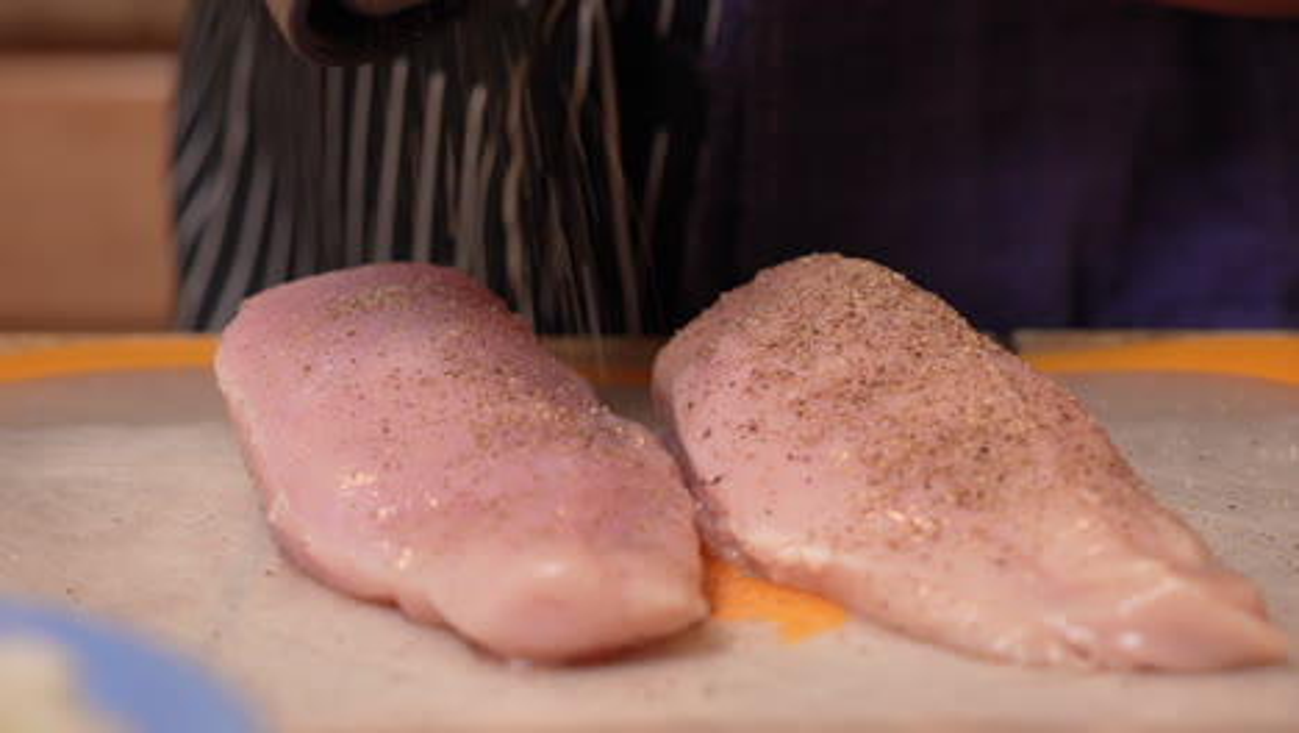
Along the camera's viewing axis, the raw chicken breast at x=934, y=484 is 57.2cm out.
